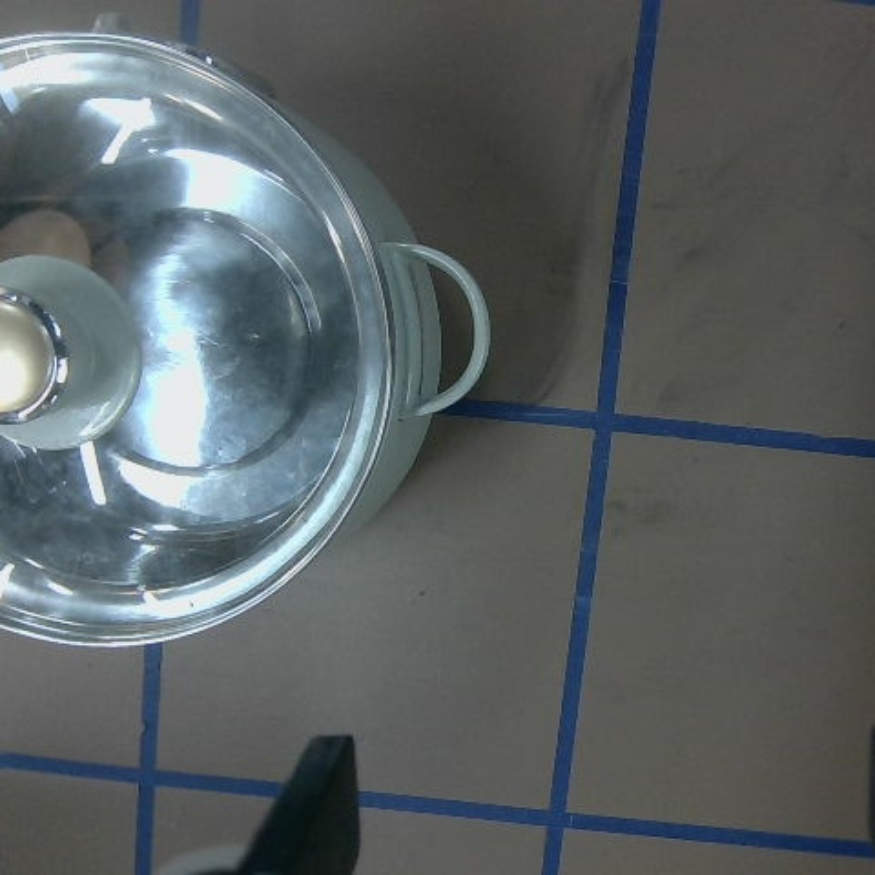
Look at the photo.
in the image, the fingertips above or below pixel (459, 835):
above
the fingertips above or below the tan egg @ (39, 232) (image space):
below
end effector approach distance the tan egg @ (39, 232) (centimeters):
23.8
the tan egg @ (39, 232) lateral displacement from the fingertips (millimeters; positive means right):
-242
